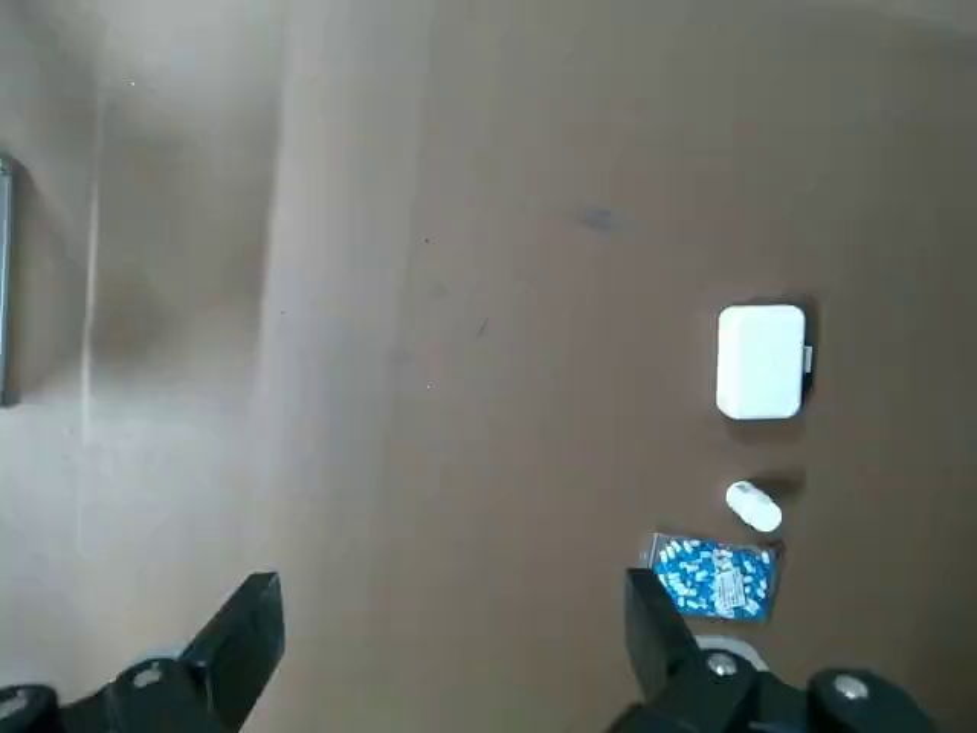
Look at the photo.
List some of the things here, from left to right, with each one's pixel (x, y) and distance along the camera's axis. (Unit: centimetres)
1. blue and white packet: [702, 578]; 61.4 cm
2. small white bottle: [751, 504]; 57.2 cm
3. white plastic box: [764, 358]; 55.2 cm

